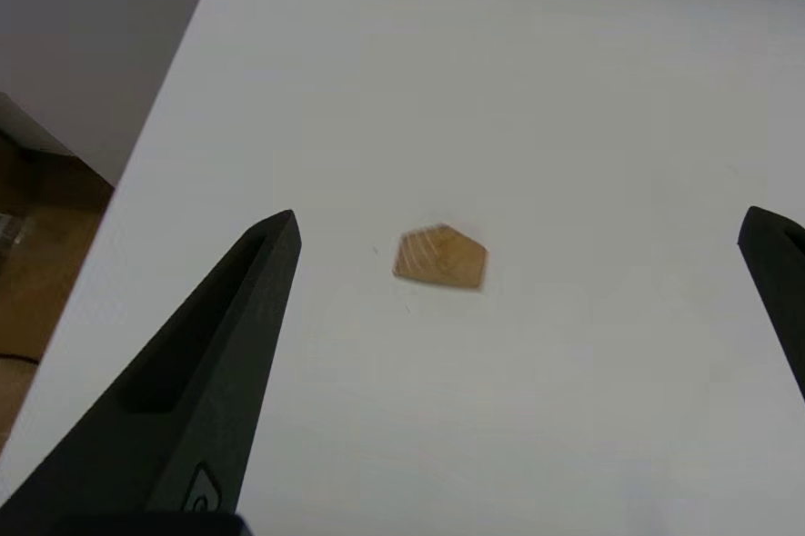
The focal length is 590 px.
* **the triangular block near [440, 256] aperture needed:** 33 mm.
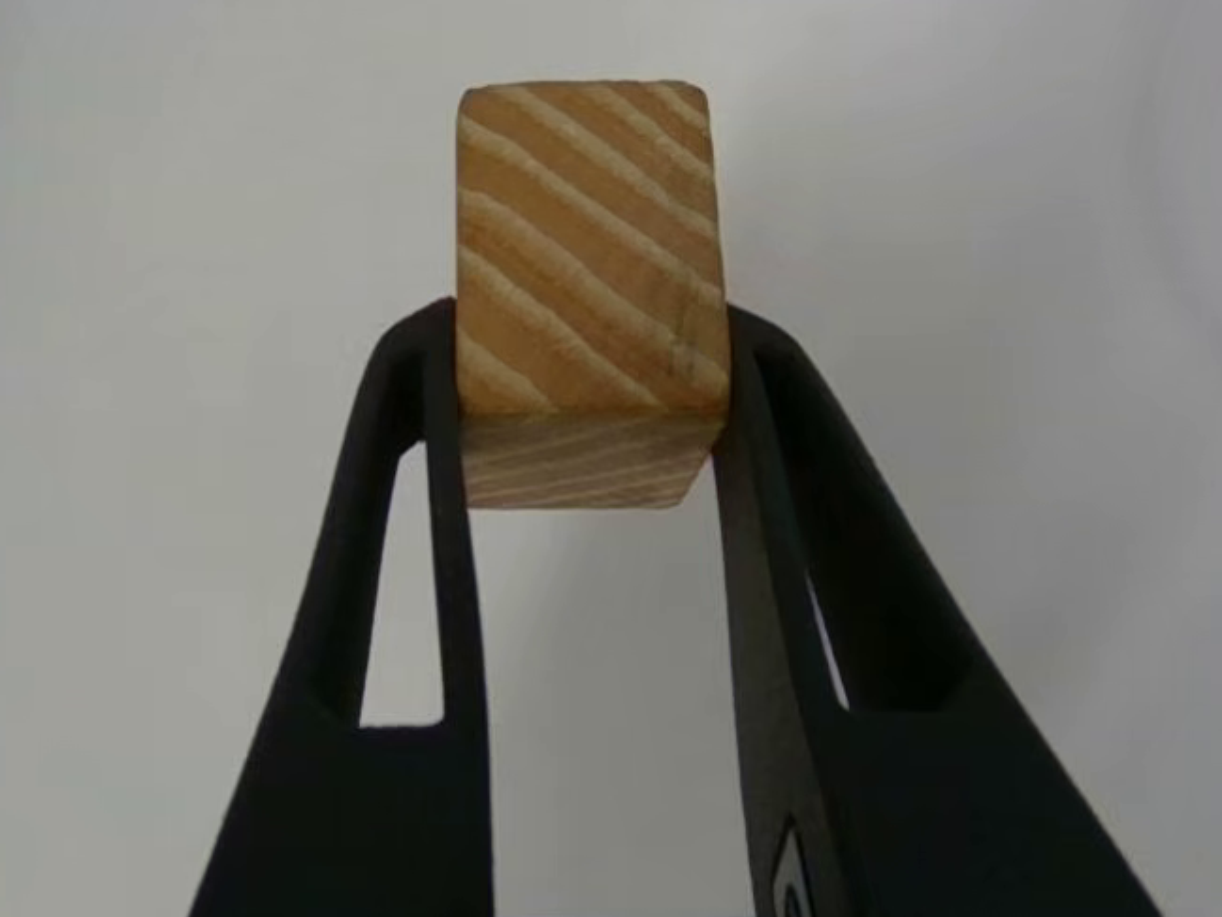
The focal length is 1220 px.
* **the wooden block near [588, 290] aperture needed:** 25 mm.
